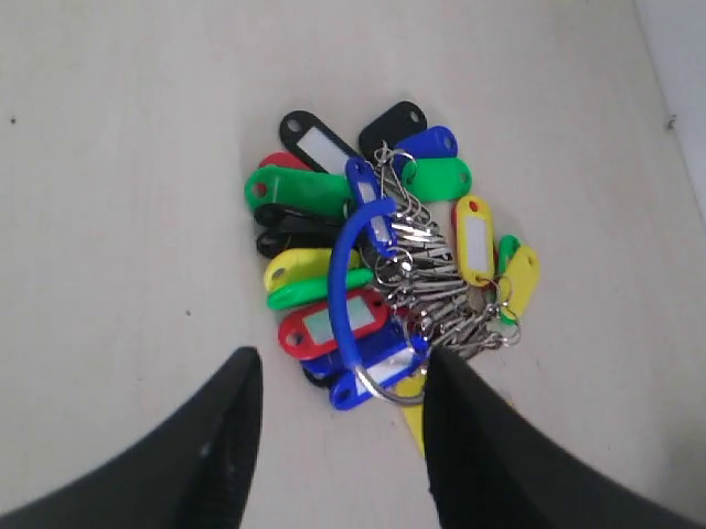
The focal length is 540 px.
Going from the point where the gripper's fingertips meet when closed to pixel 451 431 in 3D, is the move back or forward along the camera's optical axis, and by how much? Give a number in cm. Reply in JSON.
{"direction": "back", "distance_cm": 2.3}

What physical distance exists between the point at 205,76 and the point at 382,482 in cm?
18.4

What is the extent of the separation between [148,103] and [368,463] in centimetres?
16.9

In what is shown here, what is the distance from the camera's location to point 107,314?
0.190 m

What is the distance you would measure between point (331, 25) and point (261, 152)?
0.083m

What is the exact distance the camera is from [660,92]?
0.407 meters

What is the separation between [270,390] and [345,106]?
0.136m

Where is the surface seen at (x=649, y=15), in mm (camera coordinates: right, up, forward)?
(225, 171, 415)

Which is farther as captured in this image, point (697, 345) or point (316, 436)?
point (697, 345)

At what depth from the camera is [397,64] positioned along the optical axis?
285 mm

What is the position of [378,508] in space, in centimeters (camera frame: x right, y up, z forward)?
(1.1, -10.7, 21.9)

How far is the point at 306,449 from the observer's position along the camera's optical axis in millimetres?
211

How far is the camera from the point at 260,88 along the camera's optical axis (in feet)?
0.794

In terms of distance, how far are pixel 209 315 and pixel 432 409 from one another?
12.0 centimetres

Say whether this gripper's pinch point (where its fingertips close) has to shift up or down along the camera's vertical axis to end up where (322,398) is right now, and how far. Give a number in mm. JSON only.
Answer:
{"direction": "down", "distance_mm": 32}

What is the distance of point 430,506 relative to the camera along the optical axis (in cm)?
23.1

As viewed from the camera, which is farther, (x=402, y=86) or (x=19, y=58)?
(x=402, y=86)

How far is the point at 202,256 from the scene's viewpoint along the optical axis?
21.1cm

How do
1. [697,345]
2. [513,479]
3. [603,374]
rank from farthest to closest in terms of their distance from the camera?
[697,345] > [603,374] > [513,479]

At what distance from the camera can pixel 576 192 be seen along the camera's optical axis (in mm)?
331

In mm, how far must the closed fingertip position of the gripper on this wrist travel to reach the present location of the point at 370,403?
115

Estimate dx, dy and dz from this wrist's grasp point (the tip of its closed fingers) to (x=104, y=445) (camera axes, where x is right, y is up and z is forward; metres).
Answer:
(-0.080, -0.035, 0.059)

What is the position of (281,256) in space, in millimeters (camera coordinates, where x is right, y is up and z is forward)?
(-26, -6, 206)

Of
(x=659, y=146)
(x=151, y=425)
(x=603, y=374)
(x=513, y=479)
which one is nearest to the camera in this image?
(x=513, y=479)

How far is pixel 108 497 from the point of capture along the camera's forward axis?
0.207ft

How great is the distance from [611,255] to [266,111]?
0.226 m

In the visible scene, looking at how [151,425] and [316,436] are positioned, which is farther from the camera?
[316,436]
